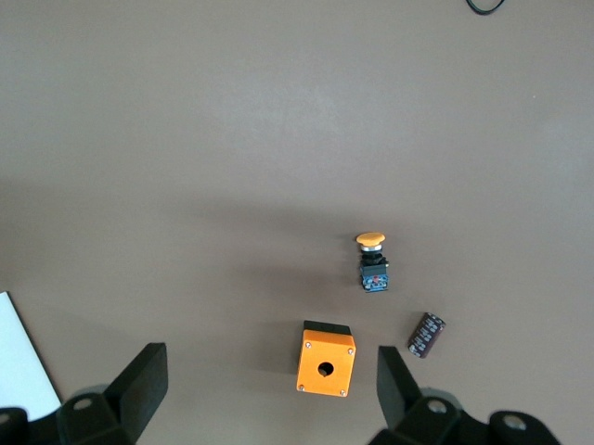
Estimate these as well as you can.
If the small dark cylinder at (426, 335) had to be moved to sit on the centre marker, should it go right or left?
left

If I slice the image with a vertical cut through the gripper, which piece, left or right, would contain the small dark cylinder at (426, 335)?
right

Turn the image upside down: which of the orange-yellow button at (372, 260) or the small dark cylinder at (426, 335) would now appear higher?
the small dark cylinder

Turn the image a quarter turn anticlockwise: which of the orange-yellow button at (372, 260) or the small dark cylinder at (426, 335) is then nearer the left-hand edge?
the orange-yellow button

